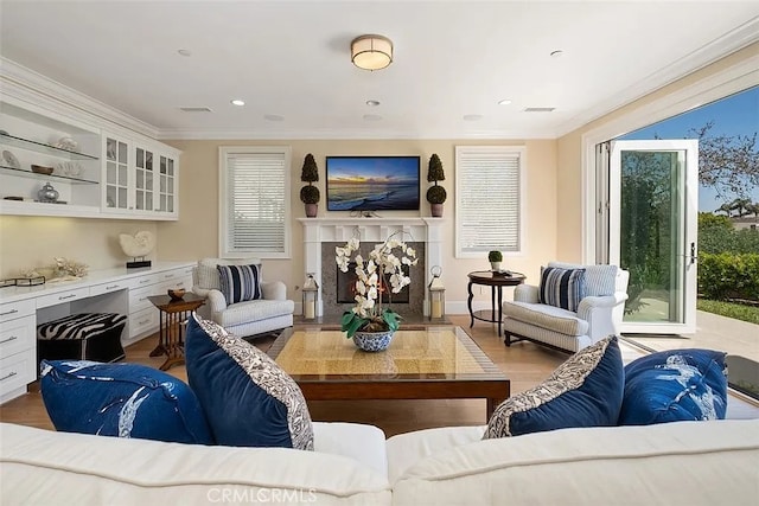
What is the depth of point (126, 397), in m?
0.839
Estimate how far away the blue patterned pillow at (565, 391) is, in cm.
83.8
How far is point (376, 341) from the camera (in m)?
2.358
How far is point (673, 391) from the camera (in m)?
0.903
